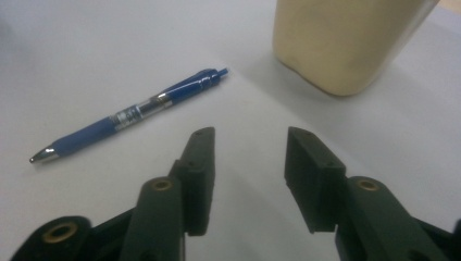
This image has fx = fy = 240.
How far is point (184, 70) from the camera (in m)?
0.203
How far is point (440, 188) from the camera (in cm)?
14.7
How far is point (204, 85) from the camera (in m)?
0.186
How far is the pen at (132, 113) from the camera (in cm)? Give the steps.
True size ≈ 15.0 cm
Edges: (31, 162), (226, 69)
Size in pixels = √((226 − 31)² + (162 − 69)²) = 216 px
Distance = focal length × true size ÷ size in pixels = 240 × 15.0 ÷ 216 = 16.7 cm
